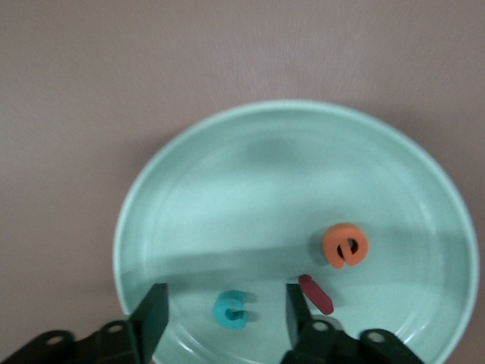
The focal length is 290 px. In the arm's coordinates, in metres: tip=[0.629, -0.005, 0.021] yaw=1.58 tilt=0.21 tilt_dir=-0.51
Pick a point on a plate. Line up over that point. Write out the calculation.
Plate: at (228, 173)
Spot straight below the gripper: (231, 275)
Gap right in the picture ≈ 0.001 m
Gap up in the picture ≈ 0.066 m
Picture right, in the arm's axes = (cos(yaw), sin(yaw)) = (cos(1.58), sin(1.58)) = (-0.009, 1.000)
Picture up, in the arm's axes = (-sin(yaw), cos(yaw)) = (-1.000, -0.009)
Move = gap right × picture right + gap up × picture up = 0.001 × (-0.009, 1.000) + 0.066 × (-1.000, -0.009) = (-0.066, 0.000) m
New position = tip + move = (0.629, -0.005) + (-0.066, 0.000) = (0.563, -0.005) m
Length of the move = √((-0.066)² + 0.000²) = 0.066 m
Lined up to begin with (within 0.02 m)? 0.066 ≥ 0.02, so no
